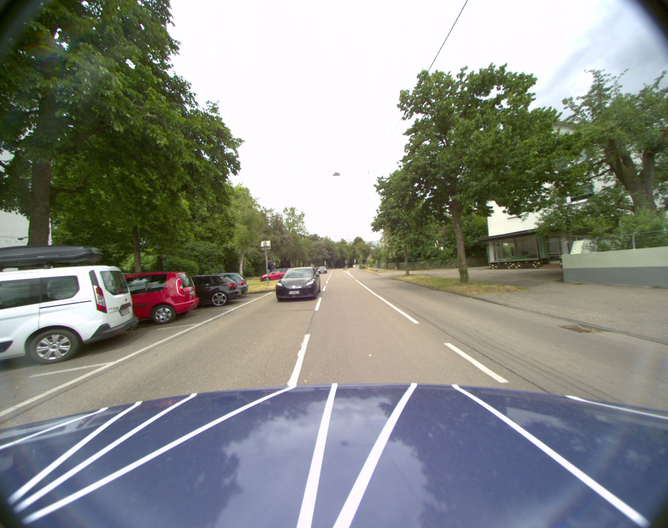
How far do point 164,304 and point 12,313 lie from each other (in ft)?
8.95

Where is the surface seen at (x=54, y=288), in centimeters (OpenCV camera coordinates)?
(-525, 41, 438)

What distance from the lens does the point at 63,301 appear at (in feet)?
14.9

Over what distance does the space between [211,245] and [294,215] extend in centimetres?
2687

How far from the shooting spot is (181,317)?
24.2 feet

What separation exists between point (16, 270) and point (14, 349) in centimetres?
143

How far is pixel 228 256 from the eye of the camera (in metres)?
32.9

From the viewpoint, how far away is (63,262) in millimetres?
4633

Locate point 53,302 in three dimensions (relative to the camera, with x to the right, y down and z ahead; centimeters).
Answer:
(-540, 68, 449)

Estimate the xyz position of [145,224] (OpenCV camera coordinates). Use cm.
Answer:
(-917, -203, 1131)

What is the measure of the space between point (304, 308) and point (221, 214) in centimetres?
3046

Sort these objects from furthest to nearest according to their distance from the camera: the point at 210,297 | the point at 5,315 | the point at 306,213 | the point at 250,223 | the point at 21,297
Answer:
1. the point at 306,213
2. the point at 250,223
3. the point at 210,297
4. the point at 21,297
5. the point at 5,315

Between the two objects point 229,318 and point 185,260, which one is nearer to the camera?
point 229,318

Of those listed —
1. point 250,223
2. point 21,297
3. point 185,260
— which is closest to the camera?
point 21,297

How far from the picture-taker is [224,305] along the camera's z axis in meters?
10.0

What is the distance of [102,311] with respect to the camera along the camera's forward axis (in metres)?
4.75

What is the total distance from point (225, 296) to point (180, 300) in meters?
2.74

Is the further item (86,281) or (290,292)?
(290,292)

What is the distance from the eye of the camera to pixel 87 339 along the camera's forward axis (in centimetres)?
450

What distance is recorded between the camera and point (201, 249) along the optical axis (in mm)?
27316

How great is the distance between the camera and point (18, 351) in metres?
4.08

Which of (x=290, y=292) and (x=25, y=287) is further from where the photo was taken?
(x=290, y=292)

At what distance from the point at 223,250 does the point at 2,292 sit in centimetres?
2749
